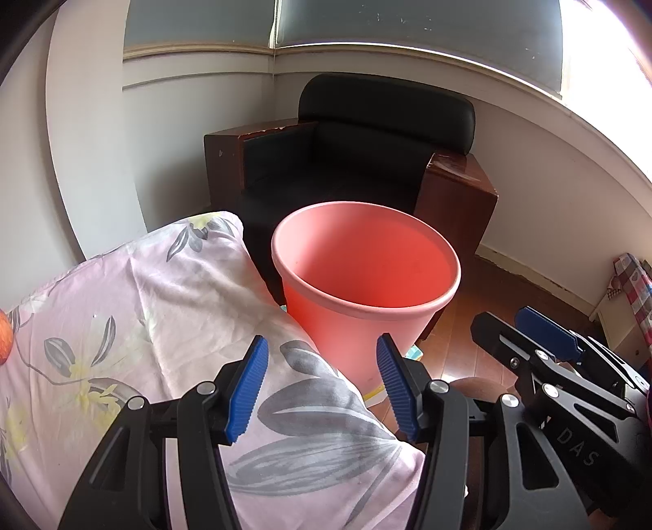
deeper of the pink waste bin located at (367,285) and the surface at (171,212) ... the surface at (171,212)
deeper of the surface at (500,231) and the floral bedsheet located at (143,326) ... the surface at (500,231)
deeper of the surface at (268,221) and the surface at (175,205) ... the surface at (175,205)
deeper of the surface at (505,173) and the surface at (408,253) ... the surface at (505,173)
